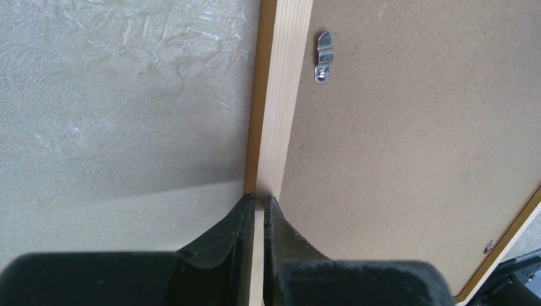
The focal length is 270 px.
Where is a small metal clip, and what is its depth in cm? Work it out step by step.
Location: (325, 51)
Edges: (322, 81), (327, 32)
Size in pixels = √((327 − 322)² + (81 − 32)²) = 49 px
Physical size ≈ 2.3 cm
Distance = focal length × physical size / size in pixels = 270 × 2.3 / 49 = 12.7 cm
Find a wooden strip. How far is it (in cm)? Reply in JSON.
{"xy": [470, 286], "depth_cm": 36.5}
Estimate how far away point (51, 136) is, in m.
0.12
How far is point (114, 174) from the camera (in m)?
0.13
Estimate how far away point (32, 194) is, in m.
0.12
